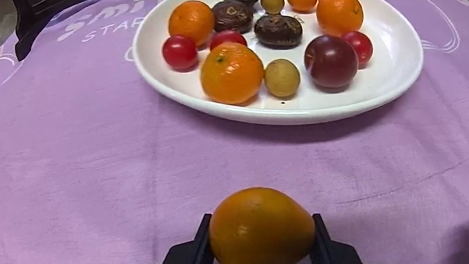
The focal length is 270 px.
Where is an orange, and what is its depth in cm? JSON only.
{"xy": [261, 232], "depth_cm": 9.2}
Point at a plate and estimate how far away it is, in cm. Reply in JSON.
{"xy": [394, 66], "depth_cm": 20.4}
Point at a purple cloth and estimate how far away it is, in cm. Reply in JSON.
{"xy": [64, 174], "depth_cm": 16.6}
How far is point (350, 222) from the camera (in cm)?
14.7
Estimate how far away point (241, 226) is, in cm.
9.2
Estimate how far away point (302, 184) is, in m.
0.161
